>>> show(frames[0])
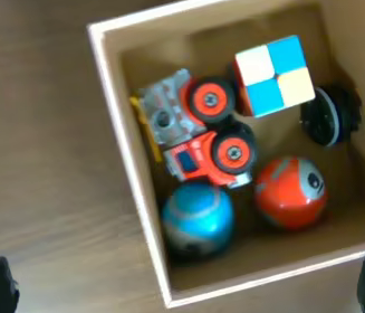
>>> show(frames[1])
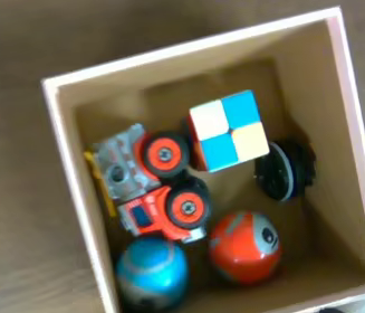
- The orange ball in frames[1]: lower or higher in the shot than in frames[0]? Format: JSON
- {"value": "lower"}
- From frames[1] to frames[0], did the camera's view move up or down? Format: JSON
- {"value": "down"}
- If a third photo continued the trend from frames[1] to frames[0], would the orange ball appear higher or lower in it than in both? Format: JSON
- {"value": "higher"}
